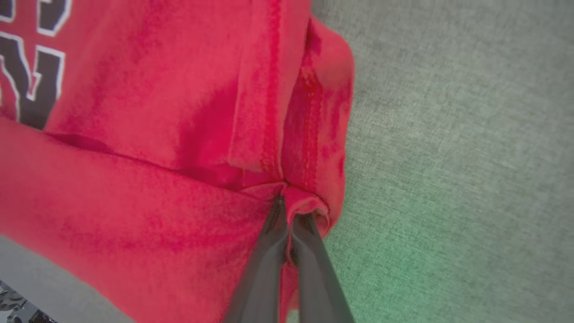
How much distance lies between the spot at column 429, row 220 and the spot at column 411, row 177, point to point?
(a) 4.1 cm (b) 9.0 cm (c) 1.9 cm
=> (c)
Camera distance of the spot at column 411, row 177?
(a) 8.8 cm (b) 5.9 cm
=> (a)
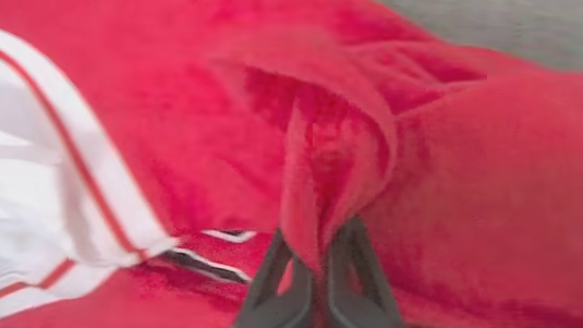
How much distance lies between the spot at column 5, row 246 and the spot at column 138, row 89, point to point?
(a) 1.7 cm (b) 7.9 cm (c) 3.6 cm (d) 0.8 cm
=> (b)
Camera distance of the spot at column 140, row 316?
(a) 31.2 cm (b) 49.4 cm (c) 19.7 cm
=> (c)
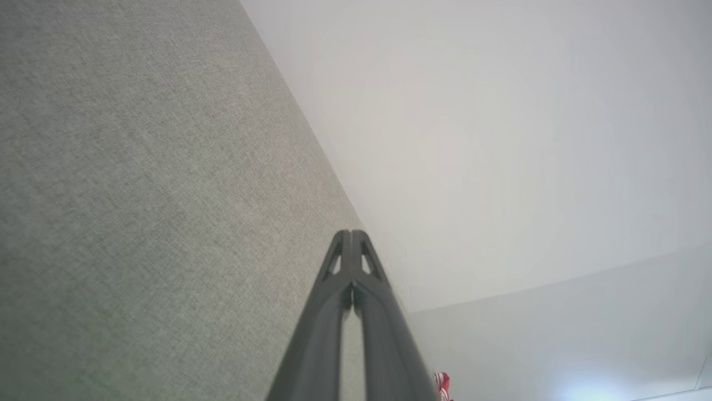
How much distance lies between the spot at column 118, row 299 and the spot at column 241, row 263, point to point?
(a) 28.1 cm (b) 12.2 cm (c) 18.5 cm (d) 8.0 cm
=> (d)
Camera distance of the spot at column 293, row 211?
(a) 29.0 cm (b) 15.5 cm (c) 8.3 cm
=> (a)
